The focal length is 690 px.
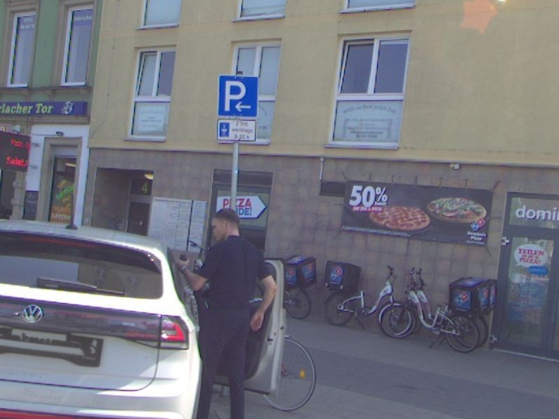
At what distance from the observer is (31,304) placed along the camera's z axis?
3210 mm

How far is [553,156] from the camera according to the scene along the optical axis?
12.3 m

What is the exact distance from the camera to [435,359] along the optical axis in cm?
1069

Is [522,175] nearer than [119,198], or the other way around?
[522,175]

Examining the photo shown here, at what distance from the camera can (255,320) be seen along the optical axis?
5.47m

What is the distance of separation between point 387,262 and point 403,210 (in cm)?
104

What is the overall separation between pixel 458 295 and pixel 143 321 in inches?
350

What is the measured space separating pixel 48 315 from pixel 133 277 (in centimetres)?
53

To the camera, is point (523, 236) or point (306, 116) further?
point (306, 116)

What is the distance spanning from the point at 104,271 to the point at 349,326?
1064cm

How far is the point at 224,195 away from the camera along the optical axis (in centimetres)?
1612

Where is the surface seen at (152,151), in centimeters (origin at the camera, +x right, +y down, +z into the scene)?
(-315, -135, 1722)

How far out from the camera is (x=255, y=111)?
7.17 metres

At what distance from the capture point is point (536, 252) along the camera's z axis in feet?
40.5

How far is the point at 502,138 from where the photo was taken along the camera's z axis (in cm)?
1274

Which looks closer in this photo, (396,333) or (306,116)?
(396,333)

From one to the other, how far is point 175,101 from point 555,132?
871 centimetres

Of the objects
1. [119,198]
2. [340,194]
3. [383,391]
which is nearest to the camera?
[383,391]

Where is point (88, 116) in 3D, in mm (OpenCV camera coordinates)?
(-5041, -2334, 18404)

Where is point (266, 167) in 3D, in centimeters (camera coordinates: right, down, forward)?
(-29, -88, 1545)

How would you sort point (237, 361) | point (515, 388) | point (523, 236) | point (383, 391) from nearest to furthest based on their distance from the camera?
point (237, 361), point (383, 391), point (515, 388), point (523, 236)

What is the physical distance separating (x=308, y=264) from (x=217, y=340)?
8523 mm

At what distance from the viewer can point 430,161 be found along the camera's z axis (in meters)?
13.4
